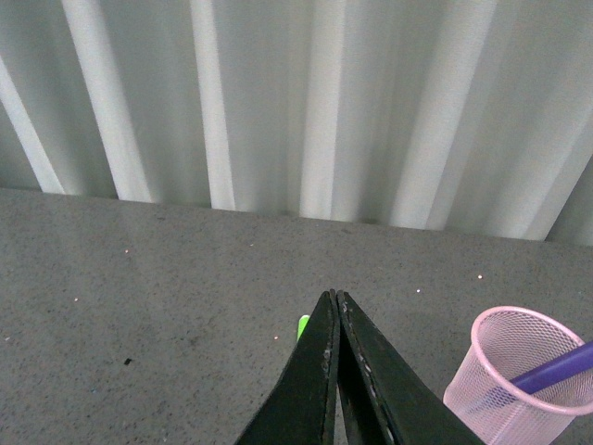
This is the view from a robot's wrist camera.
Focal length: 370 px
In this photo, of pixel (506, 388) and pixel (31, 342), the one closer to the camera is pixel (506, 388).
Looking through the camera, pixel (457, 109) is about 45.2 cm away.
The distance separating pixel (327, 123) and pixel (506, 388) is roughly 35.6 cm.
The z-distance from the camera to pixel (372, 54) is 44.3 cm.
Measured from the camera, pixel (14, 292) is 42.5 cm away.
